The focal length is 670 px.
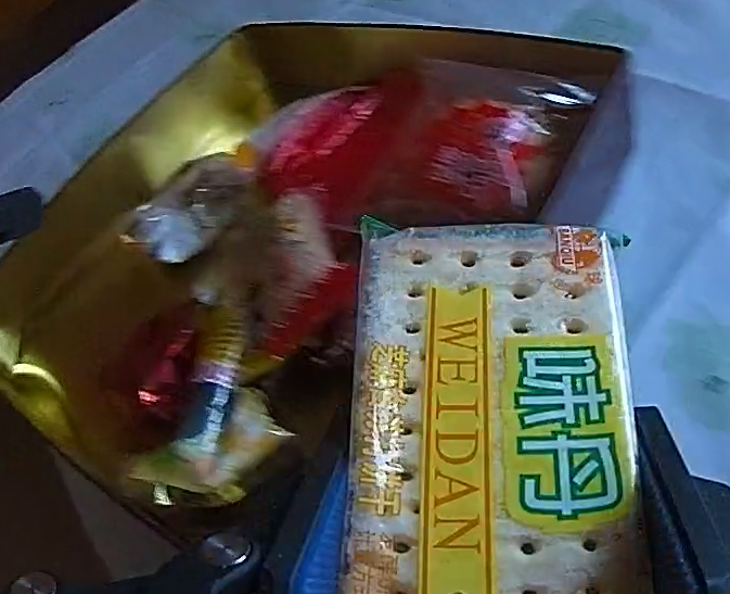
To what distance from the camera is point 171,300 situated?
346 millimetres

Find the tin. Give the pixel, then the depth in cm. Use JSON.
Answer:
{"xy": [77, 235], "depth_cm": 38.2}

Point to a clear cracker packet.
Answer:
(495, 441)

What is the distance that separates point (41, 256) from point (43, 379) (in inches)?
2.88

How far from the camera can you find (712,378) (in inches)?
8.87

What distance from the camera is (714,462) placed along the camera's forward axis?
0.21 metres

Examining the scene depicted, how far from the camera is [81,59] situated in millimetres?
658

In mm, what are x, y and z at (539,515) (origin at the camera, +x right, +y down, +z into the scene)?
(25, 34, 95)

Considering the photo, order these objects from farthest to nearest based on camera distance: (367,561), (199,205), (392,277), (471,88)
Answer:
(199,205) > (471,88) > (392,277) > (367,561)

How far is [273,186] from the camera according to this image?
338 mm

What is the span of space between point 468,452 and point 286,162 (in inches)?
10.96

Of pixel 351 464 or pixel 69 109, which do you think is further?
pixel 69 109

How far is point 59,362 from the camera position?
348 mm

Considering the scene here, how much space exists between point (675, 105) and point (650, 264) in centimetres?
11.5

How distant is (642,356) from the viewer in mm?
240

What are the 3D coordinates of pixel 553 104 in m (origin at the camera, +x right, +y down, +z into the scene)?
(0.082, -0.085, 0.276)

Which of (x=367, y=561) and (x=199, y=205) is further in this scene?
(x=199, y=205)

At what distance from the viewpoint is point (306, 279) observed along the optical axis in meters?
0.25

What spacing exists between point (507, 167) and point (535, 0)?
0.800 feet
